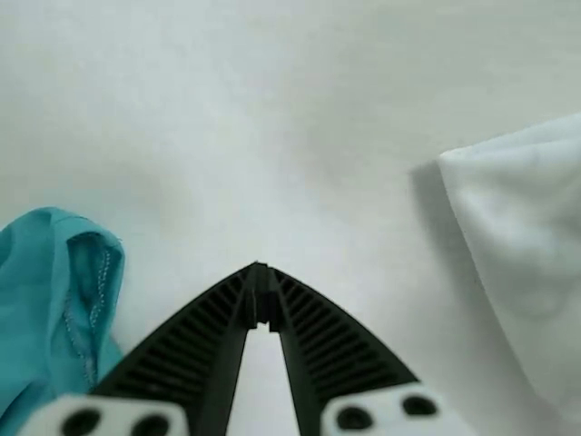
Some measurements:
Determine whether the point at (x=151, y=279) or the point at (x=397, y=59) is closer to the camera. point at (x=397, y=59)
Determine whether the point at (x=240, y=291) or the point at (x=113, y=322) is closer to the camera. point at (x=240, y=291)
Determine whether the point at (x=469, y=14) or the point at (x=415, y=422) is closer to the camera. point at (x=415, y=422)
the camera and the point at (x=105, y=44) less than 220 millimeters apart? Return a boolean. True
What's the 3D distance the point at (x=397, y=59) to the point at (x=105, y=44), in millimeters? A rough figure will do. 115
Between the point at (x=240, y=291) and the point at (x=151, y=279), how far is it, in millimeters? A rough figure will do. 91
What's the length of the vector from the point at (x=469, y=14) to the point at (x=415, y=422), in millimeters? A rough figure will do. 149
